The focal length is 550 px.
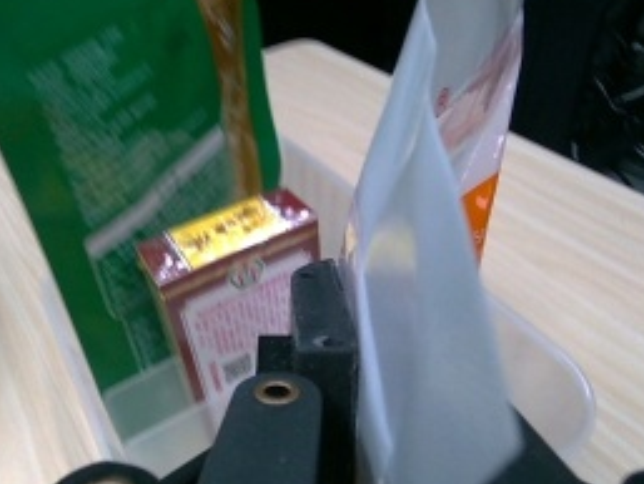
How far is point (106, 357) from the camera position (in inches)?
7.27

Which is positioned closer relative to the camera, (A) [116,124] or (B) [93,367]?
(A) [116,124]

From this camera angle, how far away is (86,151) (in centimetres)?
15.4

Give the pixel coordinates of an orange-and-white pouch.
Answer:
(434,302)

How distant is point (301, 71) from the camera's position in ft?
1.930

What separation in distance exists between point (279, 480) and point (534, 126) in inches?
56.14

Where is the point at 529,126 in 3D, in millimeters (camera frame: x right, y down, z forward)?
(497, -276, 1359)

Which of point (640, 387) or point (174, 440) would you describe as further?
point (640, 387)

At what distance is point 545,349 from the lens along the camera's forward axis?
0.183 m

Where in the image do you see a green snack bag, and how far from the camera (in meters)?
(129, 126), 0.165 meters

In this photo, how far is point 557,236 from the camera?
36.7cm

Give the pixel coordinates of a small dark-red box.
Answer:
(234, 302)

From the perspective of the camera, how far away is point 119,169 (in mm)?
166

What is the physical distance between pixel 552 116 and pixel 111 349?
131.6cm

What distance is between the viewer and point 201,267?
0.547 ft

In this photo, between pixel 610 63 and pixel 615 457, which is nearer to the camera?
pixel 615 457

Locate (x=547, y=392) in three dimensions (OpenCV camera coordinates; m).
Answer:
(0.075, 0.050, 0.185)

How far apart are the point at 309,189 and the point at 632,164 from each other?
5.107 ft

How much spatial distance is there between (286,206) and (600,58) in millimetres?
1338

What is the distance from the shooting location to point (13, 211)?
0.411 m
